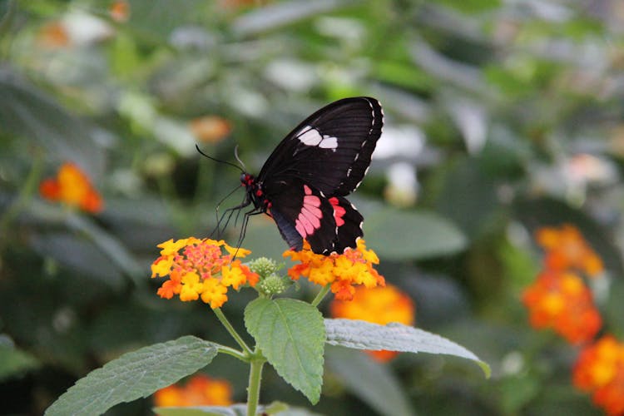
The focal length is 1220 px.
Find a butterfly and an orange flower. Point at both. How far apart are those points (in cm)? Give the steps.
Butterfly: at (318, 176), depth: about 37.6 cm
Orange flower: at (200, 270), depth: about 32.9 cm
Gap across the image: about 4.2 cm
Depth gap = 37.6 - 32.9 = 4.7 cm
Distance = sqrt(gap across the image^2 + depth gap^2) = sqrt(4.2^2 + 4.7^2) = 6.3 cm
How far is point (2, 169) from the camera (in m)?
0.540
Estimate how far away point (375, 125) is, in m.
0.365
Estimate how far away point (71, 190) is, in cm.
51.8
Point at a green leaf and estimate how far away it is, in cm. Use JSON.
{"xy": [393, 339], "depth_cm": 33.1}
